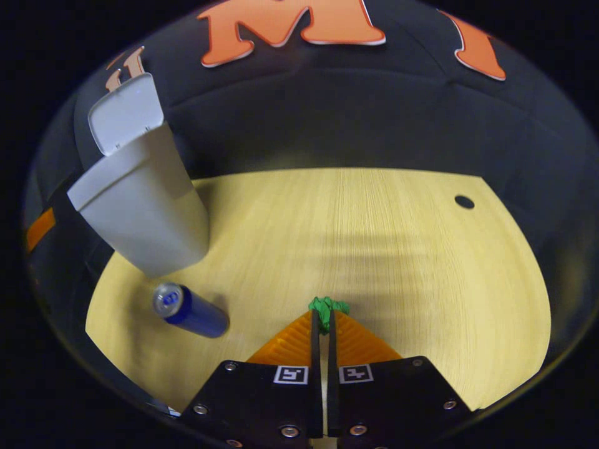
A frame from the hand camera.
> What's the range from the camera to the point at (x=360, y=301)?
200 mm
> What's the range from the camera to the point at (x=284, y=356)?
81 mm
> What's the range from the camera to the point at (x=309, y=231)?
293 mm
